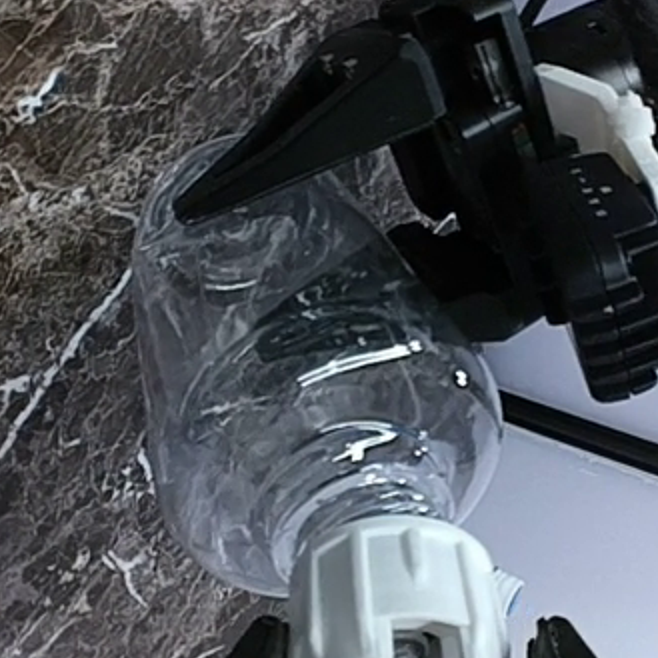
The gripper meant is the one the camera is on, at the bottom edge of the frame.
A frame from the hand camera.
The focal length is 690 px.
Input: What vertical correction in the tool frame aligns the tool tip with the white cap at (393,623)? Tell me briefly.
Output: Should be 0.5 inches up.
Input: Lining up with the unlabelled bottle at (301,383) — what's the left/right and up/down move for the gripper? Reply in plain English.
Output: Needs 0.9 inches left and 0.6 inches up to point at the unlabelled bottle at (301,383).
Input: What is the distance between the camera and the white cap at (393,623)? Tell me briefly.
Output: 3.3 inches or so.
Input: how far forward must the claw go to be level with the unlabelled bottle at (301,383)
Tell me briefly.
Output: Around 2.0 inches forward.
